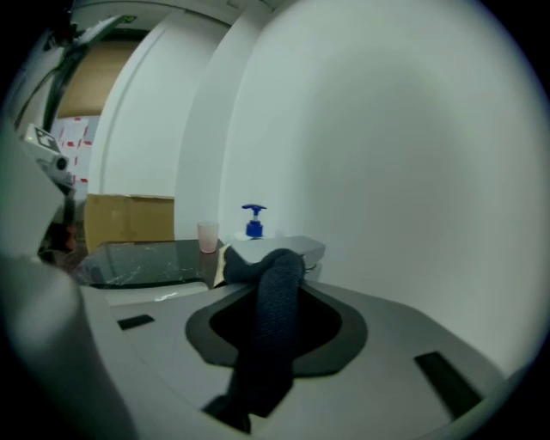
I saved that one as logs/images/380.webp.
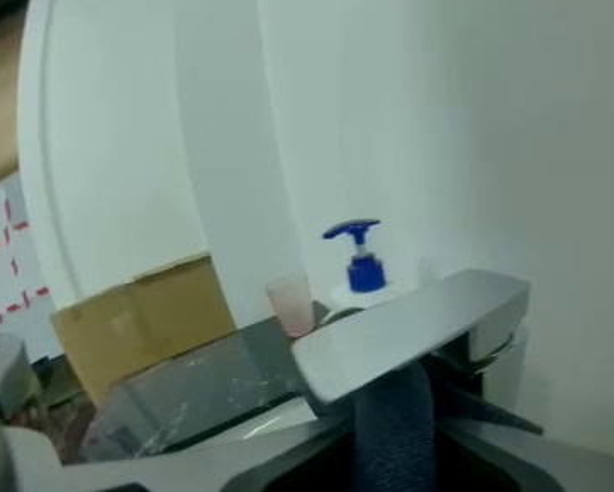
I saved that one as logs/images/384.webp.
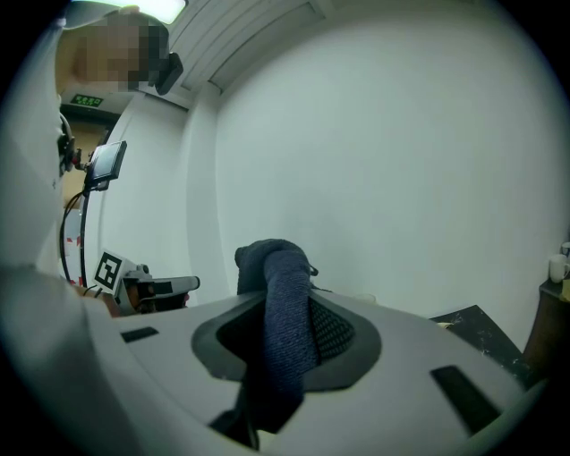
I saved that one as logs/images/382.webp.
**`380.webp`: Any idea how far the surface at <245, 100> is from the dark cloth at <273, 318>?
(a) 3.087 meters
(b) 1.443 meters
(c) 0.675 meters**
(c) 0.675 meters

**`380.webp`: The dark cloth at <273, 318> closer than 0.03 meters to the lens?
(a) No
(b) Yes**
(a) No

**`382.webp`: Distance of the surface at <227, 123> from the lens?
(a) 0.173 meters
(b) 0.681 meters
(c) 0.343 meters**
(b) 0.681 meters

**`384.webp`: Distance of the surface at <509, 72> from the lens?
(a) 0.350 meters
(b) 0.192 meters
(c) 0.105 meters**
(c) 0.105 meters

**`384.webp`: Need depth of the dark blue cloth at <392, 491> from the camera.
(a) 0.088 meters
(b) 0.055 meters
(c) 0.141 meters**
(b) 0.055 meters

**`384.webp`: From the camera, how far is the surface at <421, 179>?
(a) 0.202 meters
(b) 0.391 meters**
(a) 0.202 meters

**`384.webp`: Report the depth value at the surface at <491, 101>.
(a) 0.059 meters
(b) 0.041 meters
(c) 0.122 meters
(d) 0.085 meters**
(c) 0.122 meters

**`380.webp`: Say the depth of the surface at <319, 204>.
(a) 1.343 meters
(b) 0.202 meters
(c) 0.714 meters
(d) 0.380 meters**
(b) 0.202 meters

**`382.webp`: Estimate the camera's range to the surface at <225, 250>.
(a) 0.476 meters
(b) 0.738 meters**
(b) 0.738 meters

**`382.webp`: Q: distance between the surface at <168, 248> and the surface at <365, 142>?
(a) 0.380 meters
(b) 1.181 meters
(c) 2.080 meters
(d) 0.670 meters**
(b) 1.181 meters

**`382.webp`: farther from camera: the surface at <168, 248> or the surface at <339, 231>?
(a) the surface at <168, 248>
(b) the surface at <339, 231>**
(a) the surface at <168, 248>

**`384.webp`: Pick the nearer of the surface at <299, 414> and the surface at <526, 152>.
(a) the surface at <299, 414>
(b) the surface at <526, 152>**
(b) the surface at <526, 152>

